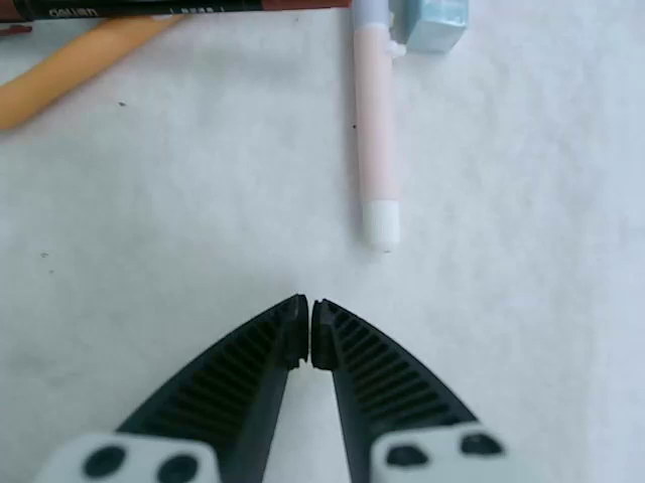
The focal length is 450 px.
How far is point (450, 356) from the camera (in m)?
0.157
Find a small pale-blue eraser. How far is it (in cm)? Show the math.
Pixel: (435, 22)
Endpoints: (406, 26), (467, 26)
Size in the image = 467 - 406 = 61 px
Real size ~ 2.0 cm
Distance = focal length * real size / size in the image = 450 * 2.0 / 61 = 14.8 cm
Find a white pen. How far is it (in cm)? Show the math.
Pixel: (373, 42)
Endpoints: (356, 126), (394, 124)
Size in the image = sqrt((394 - 356)**2 + (126 - 124)**2) = 38 px
Real size ~ 1.3 cm
Distance = focal length * real size / size in the image = 450 * 1.3 / 38 = 15.4 cm
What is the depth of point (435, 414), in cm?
8.9
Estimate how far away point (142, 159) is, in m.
0.153
